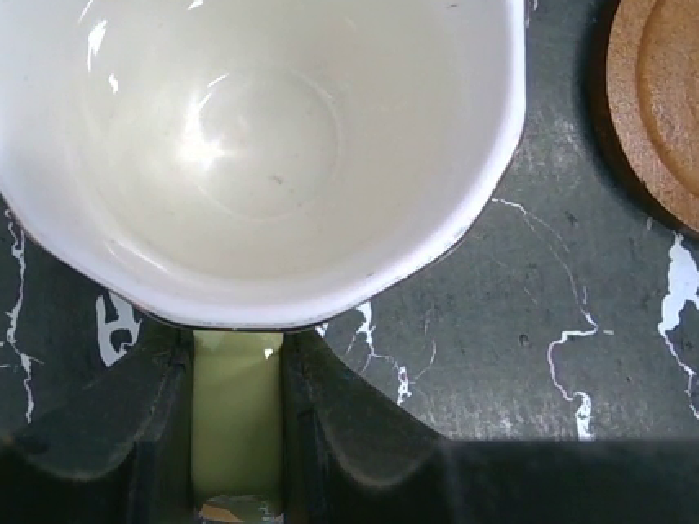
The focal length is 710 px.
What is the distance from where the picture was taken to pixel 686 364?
9.56 inches

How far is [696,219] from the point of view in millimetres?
230

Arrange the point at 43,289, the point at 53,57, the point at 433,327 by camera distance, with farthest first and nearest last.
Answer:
the point at 433,327
the point at 43,289
the point at 53,57

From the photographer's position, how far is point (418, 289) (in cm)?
22.7

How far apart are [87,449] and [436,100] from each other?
0.07 m

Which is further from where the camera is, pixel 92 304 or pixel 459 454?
pixel 92 304

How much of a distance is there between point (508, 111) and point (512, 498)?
77 mm

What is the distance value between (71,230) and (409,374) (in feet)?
0.48

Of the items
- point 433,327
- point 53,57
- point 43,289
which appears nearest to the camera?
point 53,57

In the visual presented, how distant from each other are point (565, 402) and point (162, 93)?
17.2cm

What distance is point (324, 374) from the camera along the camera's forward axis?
101mm

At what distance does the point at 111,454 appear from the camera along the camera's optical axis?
6.8 cm

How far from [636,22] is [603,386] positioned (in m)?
0.11

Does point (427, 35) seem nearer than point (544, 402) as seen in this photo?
Yes

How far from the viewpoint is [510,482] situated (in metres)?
0.03

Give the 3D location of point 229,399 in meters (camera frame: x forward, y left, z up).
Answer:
(0.109, 0.019, -0.021)

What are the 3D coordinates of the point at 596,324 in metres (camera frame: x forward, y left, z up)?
(0.237, -0.077, -0.019)

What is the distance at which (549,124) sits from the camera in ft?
0.76

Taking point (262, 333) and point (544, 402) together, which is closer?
point (262, 333)

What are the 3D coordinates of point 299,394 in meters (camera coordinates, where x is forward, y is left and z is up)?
(0.094, 0.007, -0.017)

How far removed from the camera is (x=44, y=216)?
0.10 meters

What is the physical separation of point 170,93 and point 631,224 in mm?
170

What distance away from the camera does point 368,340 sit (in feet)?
0.74
